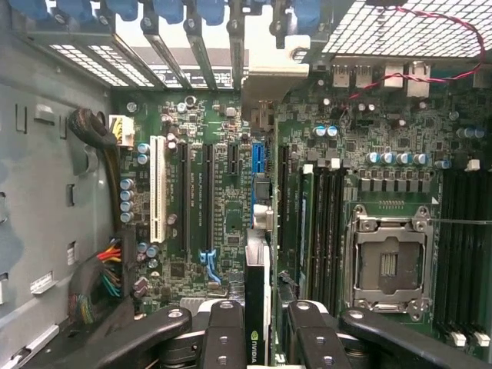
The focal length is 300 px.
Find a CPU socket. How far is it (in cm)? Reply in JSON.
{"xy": [390, 259], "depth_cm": 25.9}
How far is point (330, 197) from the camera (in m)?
0.252
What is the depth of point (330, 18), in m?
0.141
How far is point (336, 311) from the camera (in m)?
0.261
